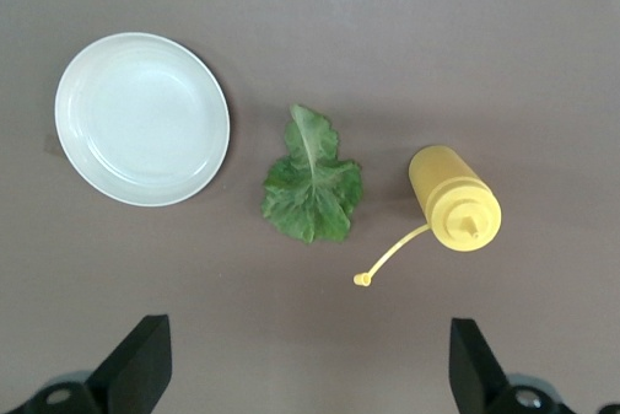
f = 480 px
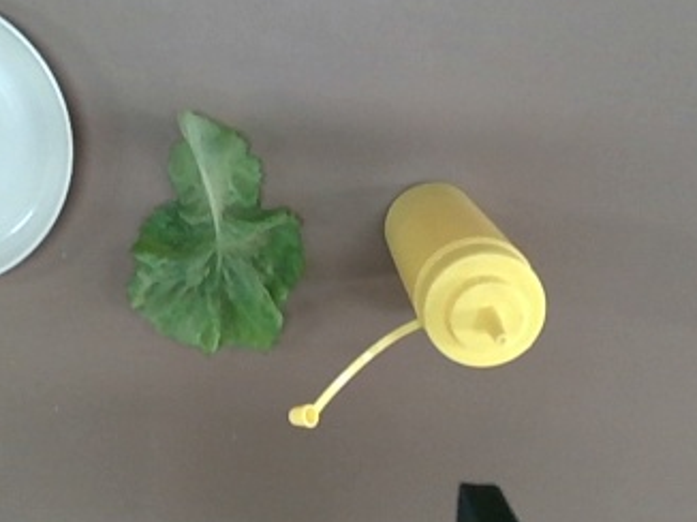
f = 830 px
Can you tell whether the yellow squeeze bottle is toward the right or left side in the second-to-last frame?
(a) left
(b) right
(b)
